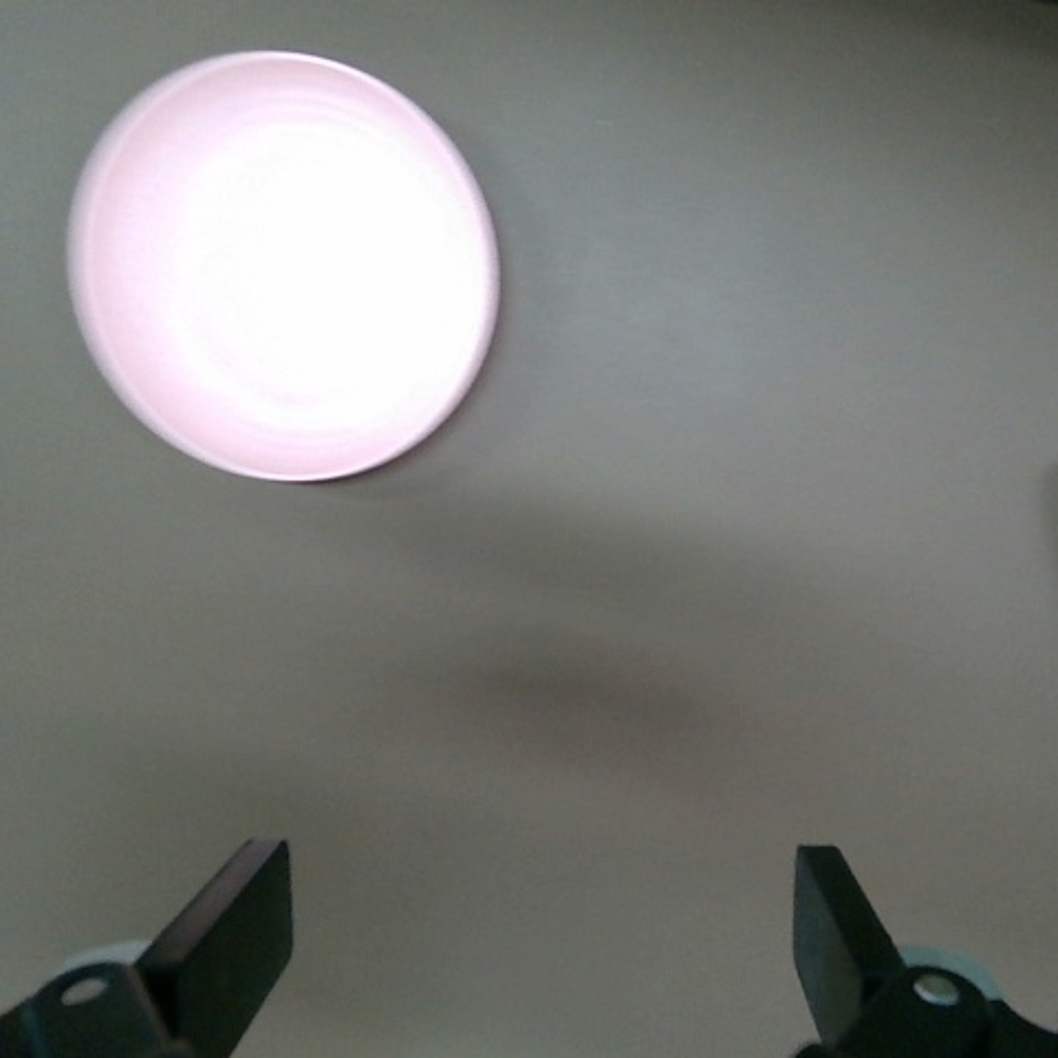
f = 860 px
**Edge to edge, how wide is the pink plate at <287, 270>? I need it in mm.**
I'd estimate 203 millimeters.

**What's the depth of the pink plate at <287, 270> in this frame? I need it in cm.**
Depth: 42.4 centimeters.

